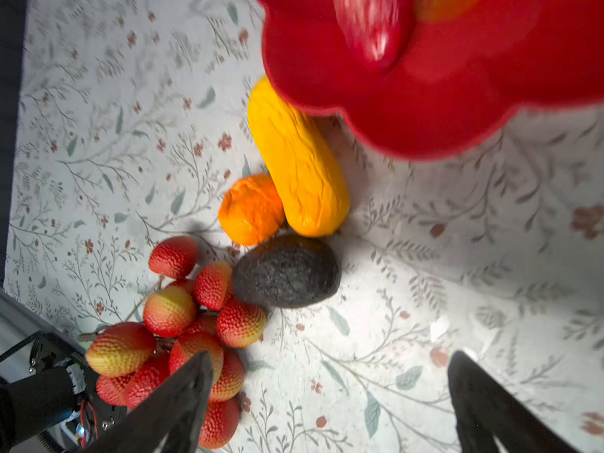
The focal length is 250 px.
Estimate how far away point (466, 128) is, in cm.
13.1
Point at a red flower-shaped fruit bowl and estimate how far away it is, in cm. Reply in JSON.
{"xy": [552, 54], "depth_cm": 13.6}
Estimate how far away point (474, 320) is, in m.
0.163
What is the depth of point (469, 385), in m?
0.080
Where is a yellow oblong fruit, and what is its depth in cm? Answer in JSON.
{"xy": [302, 165], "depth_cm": 16.4}
